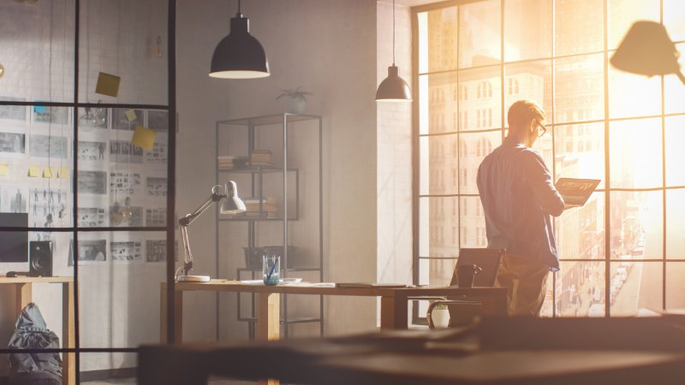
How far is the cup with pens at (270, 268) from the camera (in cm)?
585.9
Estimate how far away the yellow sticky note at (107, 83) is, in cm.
531.6
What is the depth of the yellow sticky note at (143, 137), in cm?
529.3
